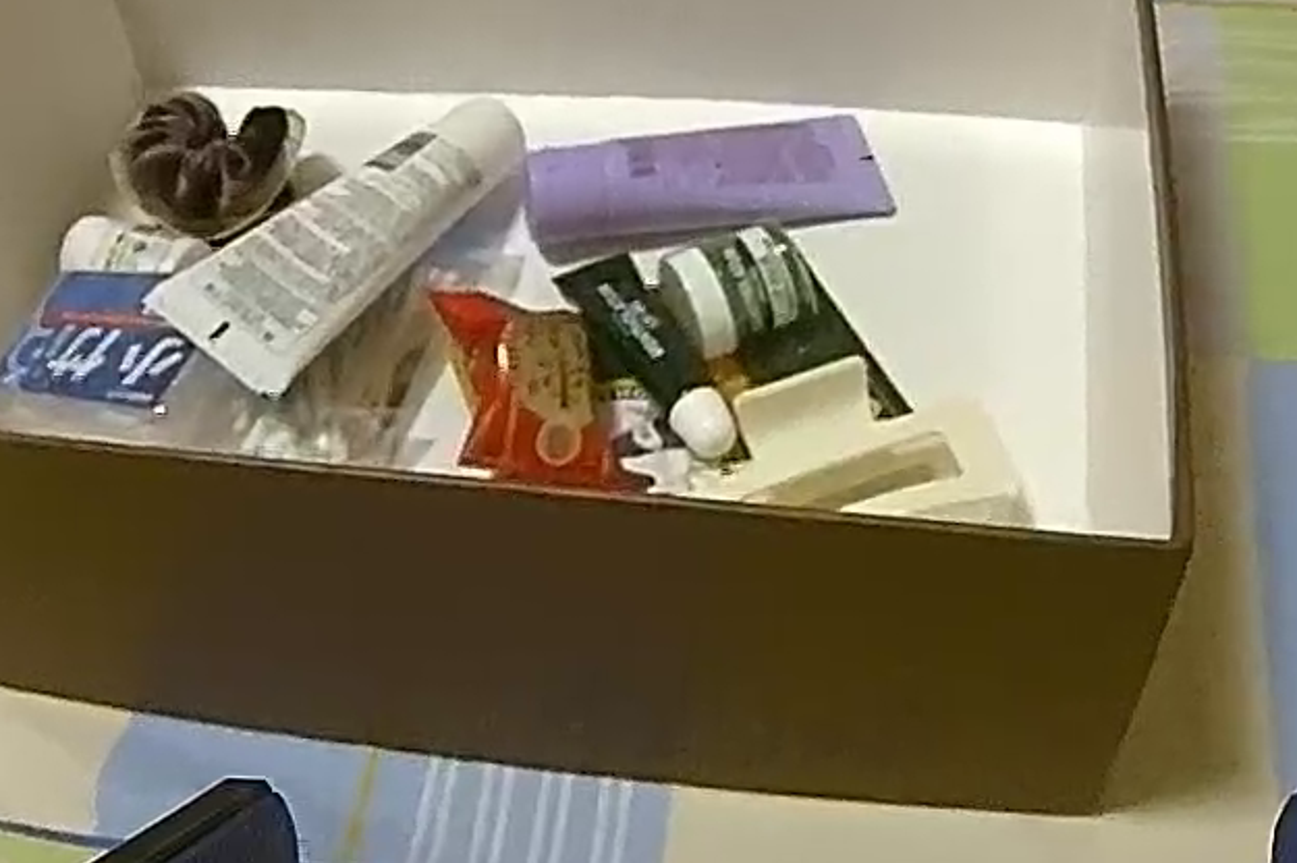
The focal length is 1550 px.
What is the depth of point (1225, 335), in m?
0.444
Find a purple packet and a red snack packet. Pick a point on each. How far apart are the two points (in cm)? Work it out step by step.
Purple packet: at (725, 177), depth ≈ 46.0 cm
Red snack packet: at (528, 364), depth ≈ 39.7 cm
Offset across the image ≈ 7.6 cm
Depth offset = 46.0 − 39.7 = 6.3 cm
Distance = √(offset across the image² + depth offset²) = √(7.6² + 6.3²) = 9.9 cm
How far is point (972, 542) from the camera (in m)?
0.266
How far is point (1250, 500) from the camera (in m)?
0.408
